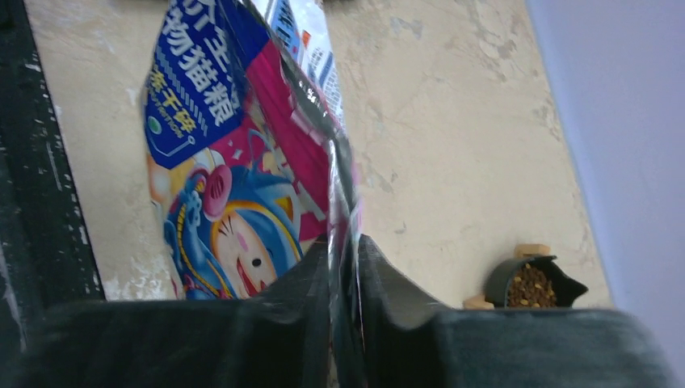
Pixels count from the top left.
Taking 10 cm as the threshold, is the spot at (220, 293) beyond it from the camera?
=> Yes
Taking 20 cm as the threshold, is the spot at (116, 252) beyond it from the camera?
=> Yes
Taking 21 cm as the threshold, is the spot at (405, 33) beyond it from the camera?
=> Yes
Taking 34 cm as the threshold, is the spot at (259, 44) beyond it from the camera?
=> No
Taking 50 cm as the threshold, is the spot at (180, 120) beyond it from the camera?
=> No
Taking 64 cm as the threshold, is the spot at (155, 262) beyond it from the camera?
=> No
